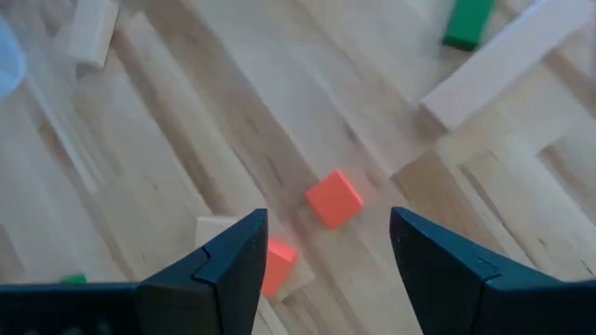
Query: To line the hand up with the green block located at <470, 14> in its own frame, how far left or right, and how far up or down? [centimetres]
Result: right by 10.6 centimetres, up by 8.3 centimetres
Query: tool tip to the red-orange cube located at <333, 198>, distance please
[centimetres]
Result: 9.5 centimetres
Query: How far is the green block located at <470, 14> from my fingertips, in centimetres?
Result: 19.3 centimetres
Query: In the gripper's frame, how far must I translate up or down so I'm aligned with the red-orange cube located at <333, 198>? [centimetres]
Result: down by 3.5 centimetres
